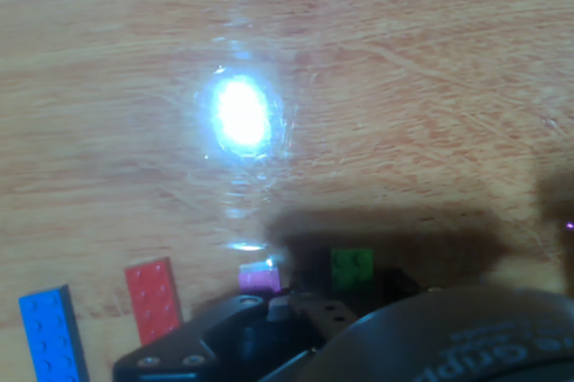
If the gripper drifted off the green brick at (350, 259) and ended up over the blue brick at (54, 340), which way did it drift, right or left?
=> left
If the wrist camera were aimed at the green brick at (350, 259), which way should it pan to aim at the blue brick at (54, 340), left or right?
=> left
